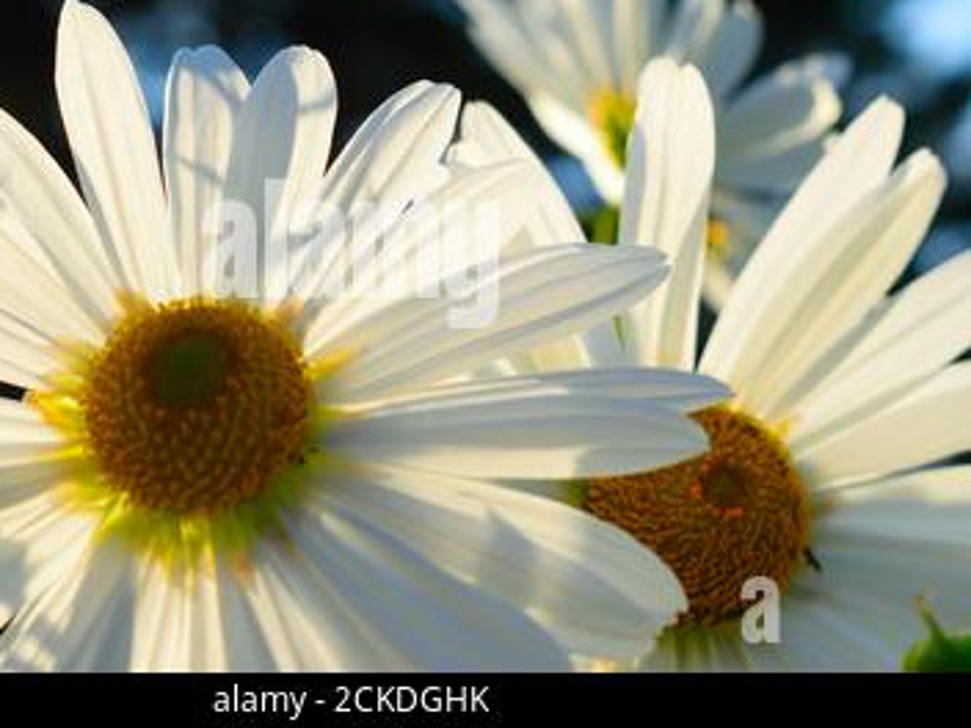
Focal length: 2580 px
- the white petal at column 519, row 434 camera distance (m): 0.225
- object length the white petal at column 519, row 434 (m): 0.033
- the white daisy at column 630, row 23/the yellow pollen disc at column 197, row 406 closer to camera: yellow pollen disc
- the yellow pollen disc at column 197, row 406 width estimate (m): 0.023
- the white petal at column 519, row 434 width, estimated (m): 0.008
